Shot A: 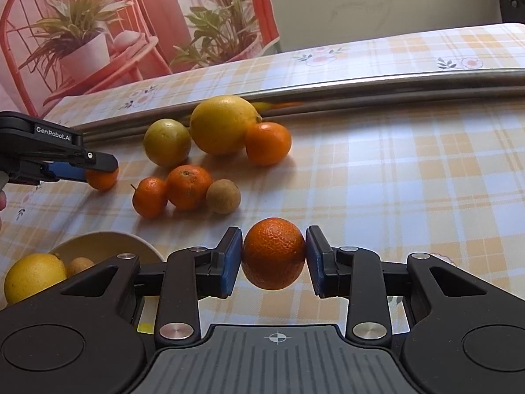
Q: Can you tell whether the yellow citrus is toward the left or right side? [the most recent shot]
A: Left
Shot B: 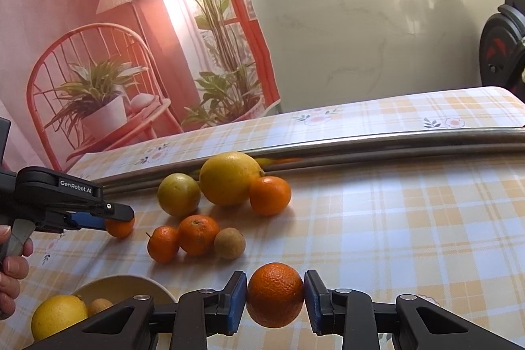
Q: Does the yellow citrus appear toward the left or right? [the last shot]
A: Left
